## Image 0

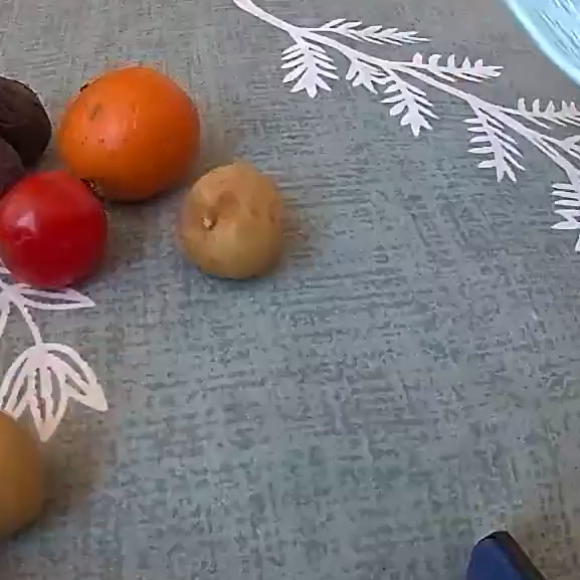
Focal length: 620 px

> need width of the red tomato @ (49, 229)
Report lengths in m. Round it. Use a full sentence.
A gripper closing on the red tomato @ (49, 229) needs an opening of about 0.03 metres.
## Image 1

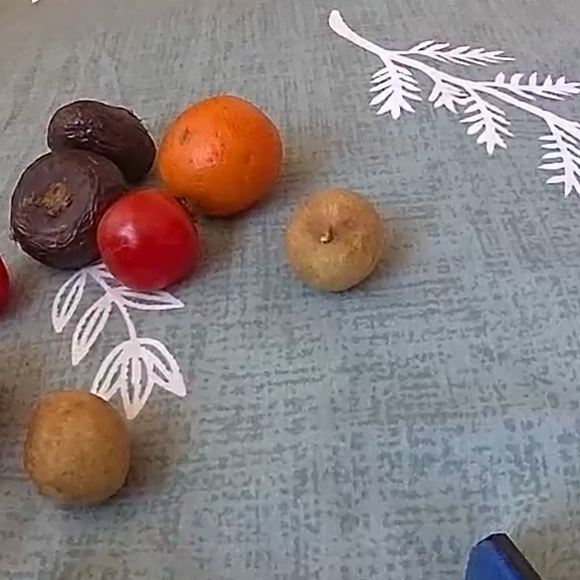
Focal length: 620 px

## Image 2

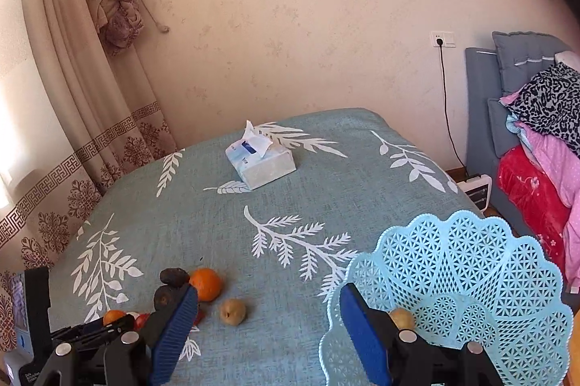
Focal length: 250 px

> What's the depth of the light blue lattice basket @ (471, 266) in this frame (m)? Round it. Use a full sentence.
In this image, the depth of the light blue lattice basket @ (471, 266) is roughly 0.18 metres.
